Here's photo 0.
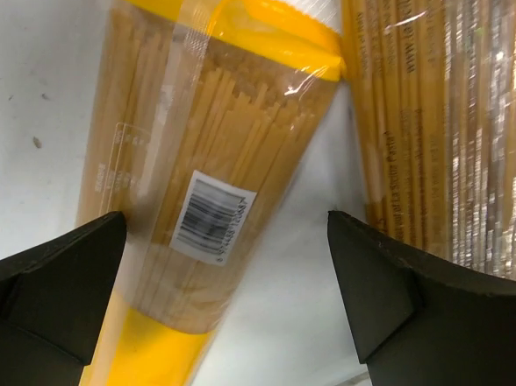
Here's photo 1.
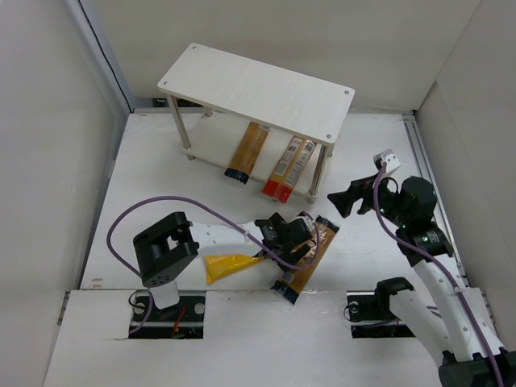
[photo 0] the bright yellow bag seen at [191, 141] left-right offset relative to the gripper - 0.4 inches left
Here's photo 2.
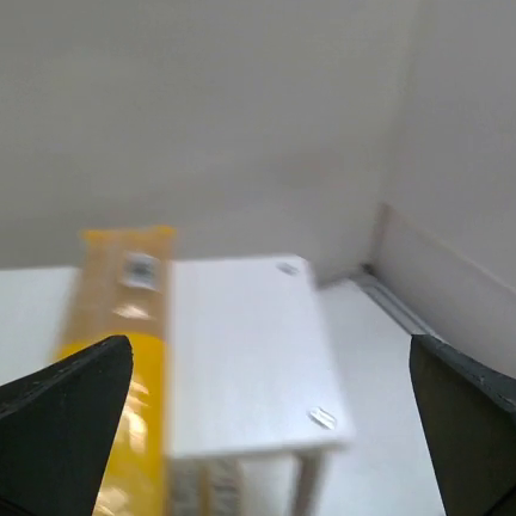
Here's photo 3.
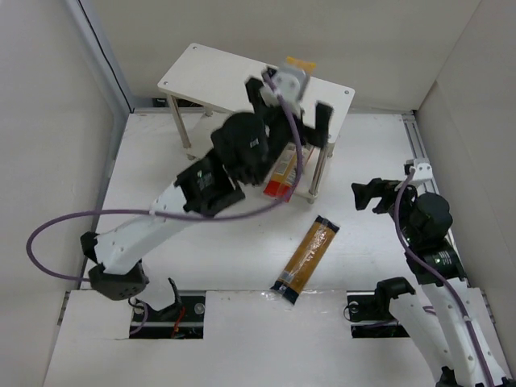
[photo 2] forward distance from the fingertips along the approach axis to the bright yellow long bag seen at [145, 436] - 1.1 inches
